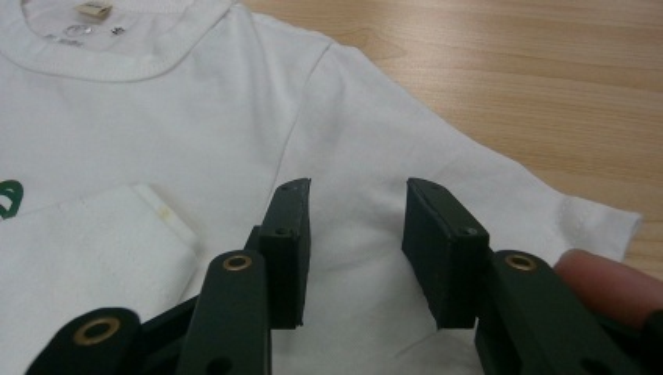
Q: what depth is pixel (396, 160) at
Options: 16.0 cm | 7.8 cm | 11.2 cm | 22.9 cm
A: 11.2 cm
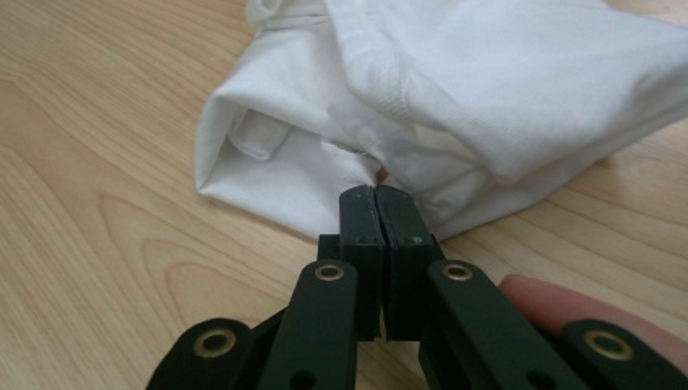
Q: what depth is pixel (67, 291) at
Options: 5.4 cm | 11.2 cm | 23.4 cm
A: 11.2 cm
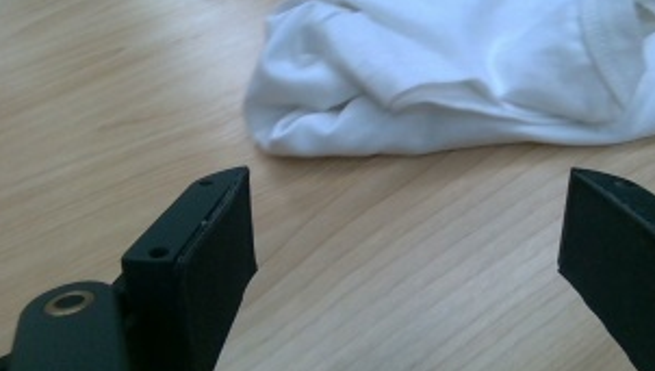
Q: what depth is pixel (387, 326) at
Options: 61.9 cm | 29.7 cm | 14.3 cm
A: 14.3 cm
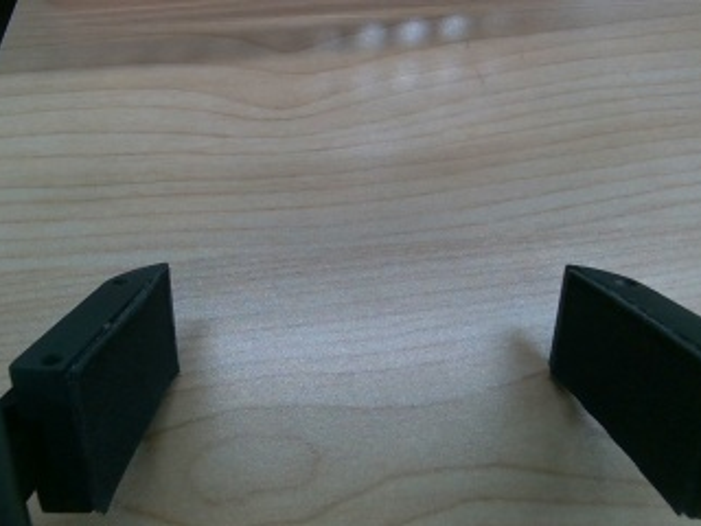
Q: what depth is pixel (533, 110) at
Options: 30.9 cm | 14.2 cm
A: 14.2 cm
